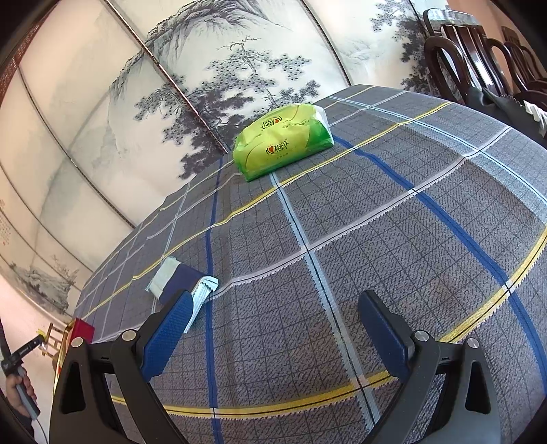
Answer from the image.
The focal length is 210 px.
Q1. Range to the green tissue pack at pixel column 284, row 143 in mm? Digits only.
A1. 253

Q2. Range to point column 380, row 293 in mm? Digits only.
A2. 113

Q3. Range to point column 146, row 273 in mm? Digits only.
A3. 302

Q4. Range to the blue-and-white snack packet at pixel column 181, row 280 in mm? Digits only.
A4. 204

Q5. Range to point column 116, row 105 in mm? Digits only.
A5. 433

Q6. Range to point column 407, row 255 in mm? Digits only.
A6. 117

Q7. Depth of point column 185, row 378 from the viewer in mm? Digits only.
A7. 136

